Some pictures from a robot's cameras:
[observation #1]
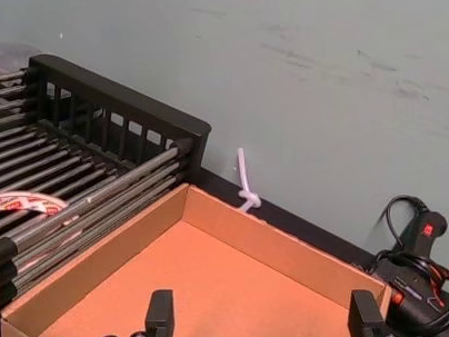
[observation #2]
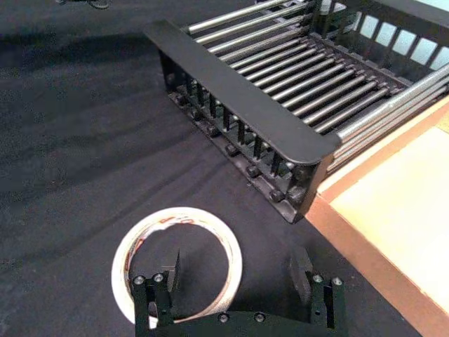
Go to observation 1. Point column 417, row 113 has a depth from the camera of 394 millimeters.
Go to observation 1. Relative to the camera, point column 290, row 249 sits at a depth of 378 millimeters.
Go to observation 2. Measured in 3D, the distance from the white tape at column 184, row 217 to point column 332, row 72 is 261 millimeters.
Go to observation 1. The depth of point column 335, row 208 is 463 millimeters.
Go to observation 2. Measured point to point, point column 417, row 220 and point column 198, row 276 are 184 millimeters apart.
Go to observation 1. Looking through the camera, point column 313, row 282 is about 377 millimeters away.
